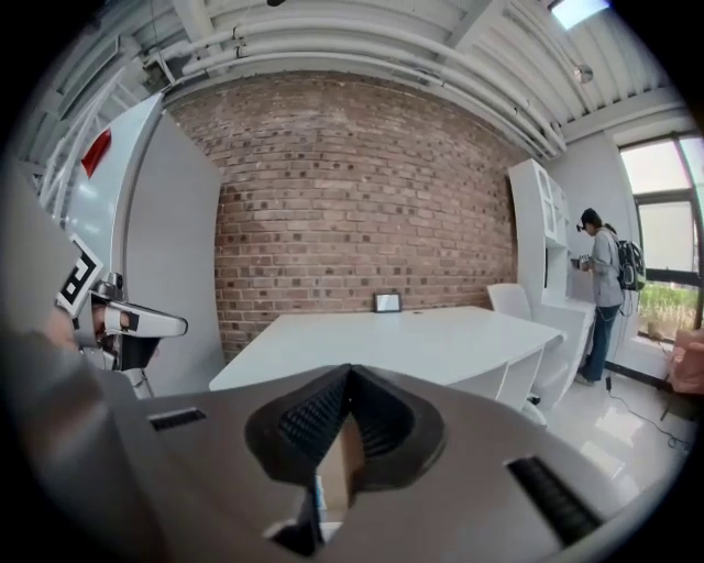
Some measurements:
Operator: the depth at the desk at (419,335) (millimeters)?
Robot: 591 mm
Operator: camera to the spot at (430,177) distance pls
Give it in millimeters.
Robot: 920 mm
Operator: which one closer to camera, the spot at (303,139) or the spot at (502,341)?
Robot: The spot at (502,341)
